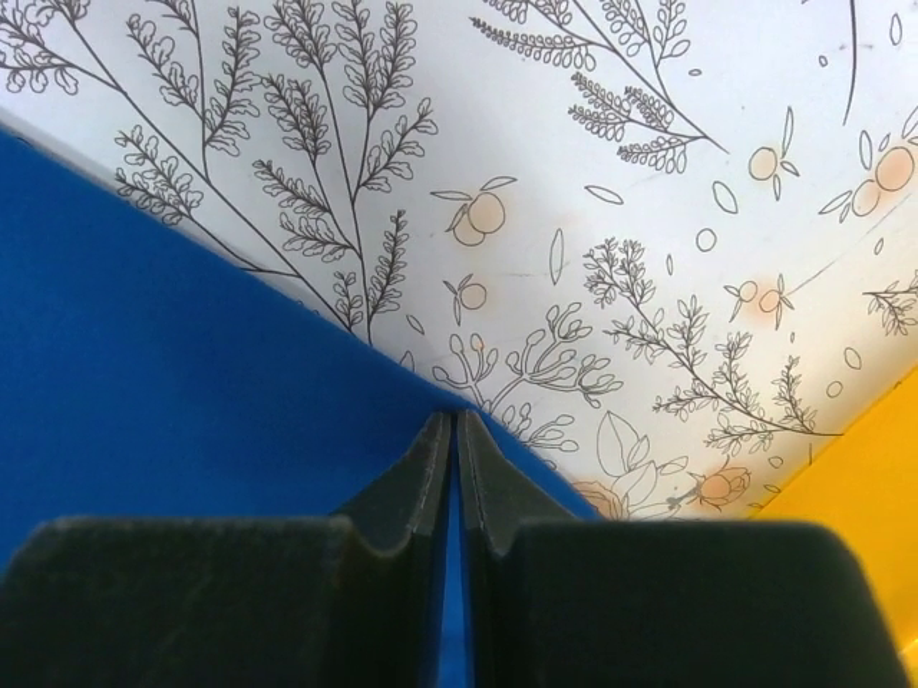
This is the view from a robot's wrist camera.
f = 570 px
1. How far is the blue fabric at <169, 387> from me, looking through this camera, in cm? Leave out the unit.
12.9
2. Give the lateral move that would center the gripper on the blue fabric at <169, 387>. (Unit: cm)
left: 6.5
